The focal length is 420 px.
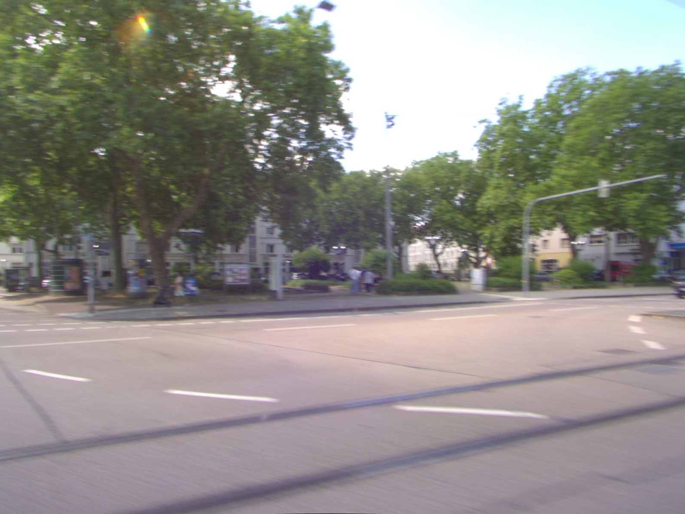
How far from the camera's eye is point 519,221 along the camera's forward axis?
159 feet

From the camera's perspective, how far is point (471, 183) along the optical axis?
5864 centimetres

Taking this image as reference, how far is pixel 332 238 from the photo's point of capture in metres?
53.3

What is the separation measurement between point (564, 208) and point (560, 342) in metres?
41.1

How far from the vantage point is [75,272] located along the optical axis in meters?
31.7

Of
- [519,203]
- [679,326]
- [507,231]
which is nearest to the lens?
[679,326]

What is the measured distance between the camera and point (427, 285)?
2708 cm

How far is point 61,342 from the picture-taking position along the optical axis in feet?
29.1

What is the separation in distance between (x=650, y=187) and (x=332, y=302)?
3036 centimetres

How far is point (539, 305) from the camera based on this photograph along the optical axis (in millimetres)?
20421

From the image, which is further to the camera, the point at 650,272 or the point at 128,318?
the point at 650,272

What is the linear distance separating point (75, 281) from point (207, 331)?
88.0ft

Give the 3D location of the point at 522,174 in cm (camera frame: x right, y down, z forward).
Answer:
(2167, -958, 5171)

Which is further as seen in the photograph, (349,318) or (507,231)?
(507,231)

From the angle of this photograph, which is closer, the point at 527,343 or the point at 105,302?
the point at 527,343

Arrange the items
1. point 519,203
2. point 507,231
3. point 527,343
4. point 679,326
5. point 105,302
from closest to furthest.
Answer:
point 527,343 → point 679,326 → point 105,302 → point 519,203 → point 507,231

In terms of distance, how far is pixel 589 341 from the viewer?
9.11 meters

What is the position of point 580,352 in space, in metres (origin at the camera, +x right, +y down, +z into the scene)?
(4.28, 1.65, 7.70)

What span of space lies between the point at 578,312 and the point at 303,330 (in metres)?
11.3

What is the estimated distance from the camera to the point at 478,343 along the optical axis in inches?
350

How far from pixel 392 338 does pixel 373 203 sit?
1941 inches

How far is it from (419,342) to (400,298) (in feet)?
47.8

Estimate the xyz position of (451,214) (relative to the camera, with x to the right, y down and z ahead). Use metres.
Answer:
(14.69, -5.52, 57.32)
